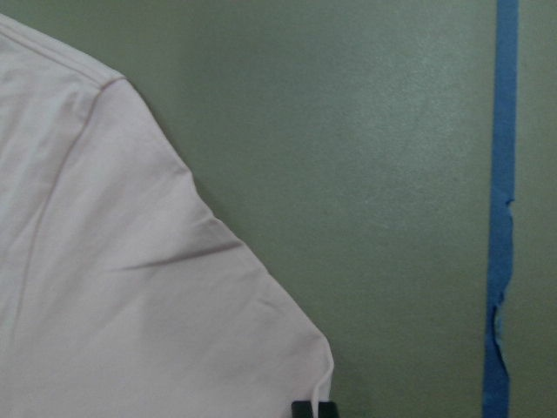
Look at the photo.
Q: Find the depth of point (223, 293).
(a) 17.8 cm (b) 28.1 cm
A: a
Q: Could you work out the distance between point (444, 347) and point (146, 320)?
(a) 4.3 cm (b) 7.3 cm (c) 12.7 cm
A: c
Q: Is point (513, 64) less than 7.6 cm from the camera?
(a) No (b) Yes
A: a
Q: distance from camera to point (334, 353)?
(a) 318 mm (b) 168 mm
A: b
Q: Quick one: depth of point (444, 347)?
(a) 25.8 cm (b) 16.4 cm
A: b
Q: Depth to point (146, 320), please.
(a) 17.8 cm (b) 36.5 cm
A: a
